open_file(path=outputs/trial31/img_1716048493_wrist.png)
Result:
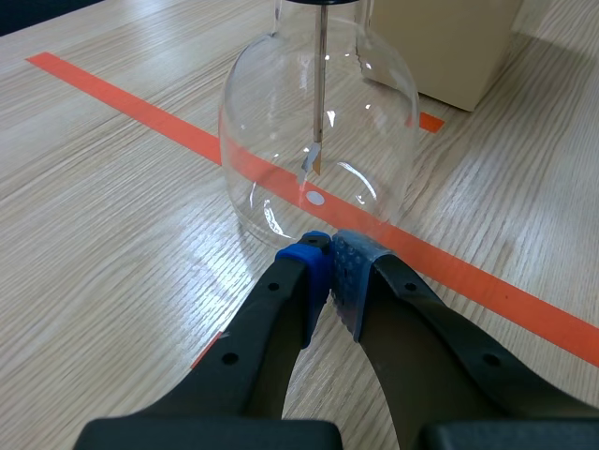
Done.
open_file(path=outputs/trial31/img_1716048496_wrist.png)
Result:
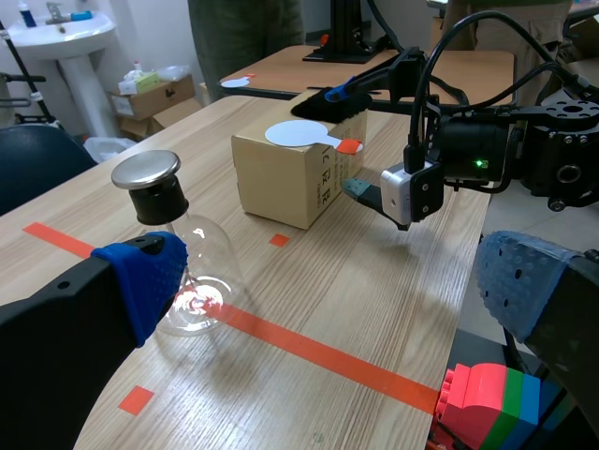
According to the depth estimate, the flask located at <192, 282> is 31.0 centimeters from the camera.
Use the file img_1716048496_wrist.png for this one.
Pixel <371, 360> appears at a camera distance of 30.5 centimeters.
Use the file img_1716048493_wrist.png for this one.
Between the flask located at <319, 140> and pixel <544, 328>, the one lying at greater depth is pixel <544, 328>.
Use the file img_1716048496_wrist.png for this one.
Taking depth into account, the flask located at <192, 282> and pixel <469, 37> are 109.8 centimeters apart.
